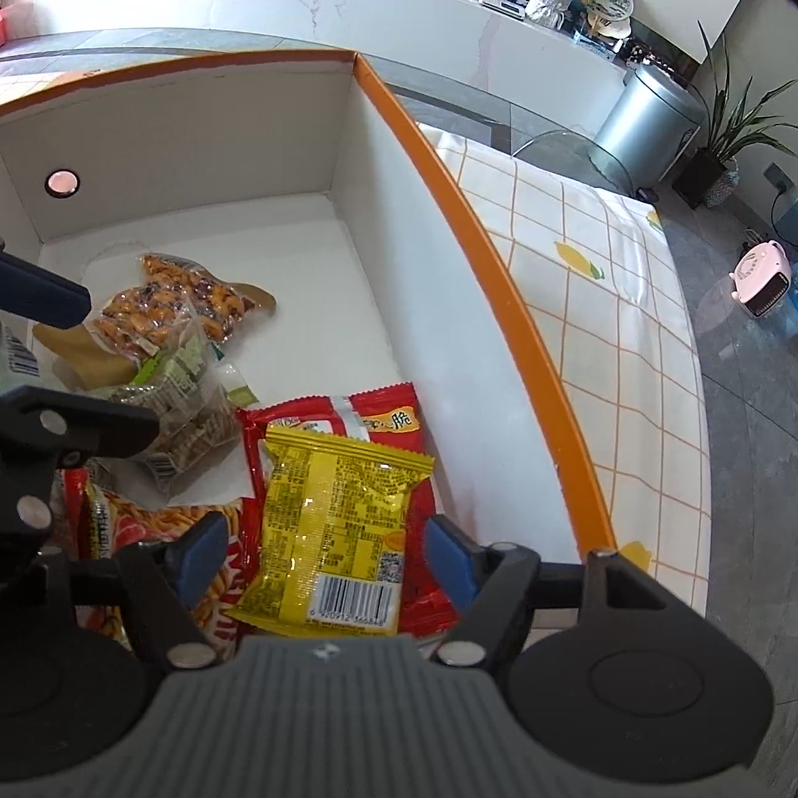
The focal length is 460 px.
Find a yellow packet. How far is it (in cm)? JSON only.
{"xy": [341, 510], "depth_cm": 17.6}
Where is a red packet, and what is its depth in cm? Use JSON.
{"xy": [384, 418], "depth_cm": 22.5}
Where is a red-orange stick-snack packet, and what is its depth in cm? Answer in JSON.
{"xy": [151, 528], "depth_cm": 16.0}
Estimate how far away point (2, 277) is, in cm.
11.4
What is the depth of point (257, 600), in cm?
16.6
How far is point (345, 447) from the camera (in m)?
0.187
